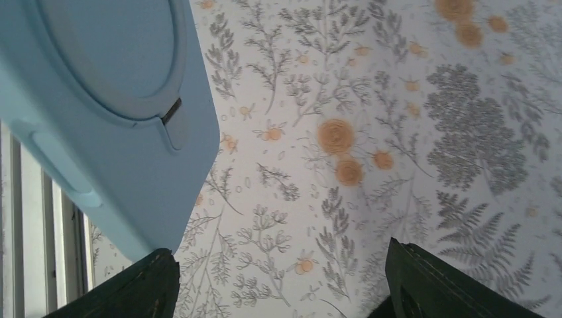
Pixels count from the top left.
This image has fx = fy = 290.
- Which direction, up or down in its own view, must the hand go to point right at the light blue case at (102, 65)?
- Up.
- What's the distance to the light blue case from the camera position?
- 65mm.
- From the jaws, how far left or right is the light blue case?
- Left 43mm.
